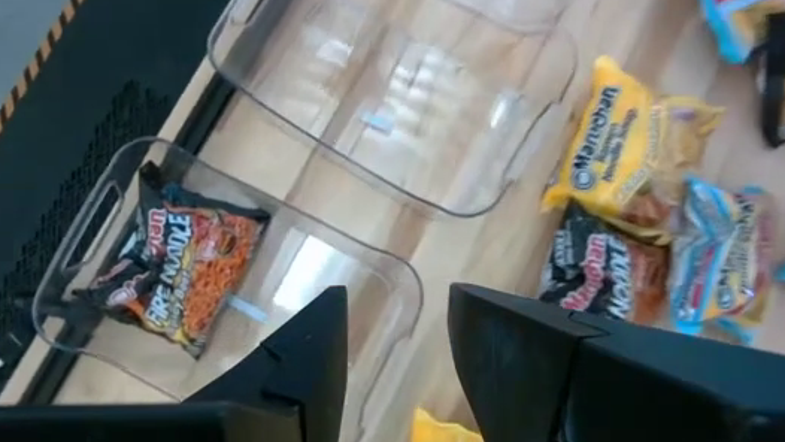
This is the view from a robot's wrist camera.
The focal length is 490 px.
the yellow packet at x=637, y=147 separation from fingertips (mm) ... 411
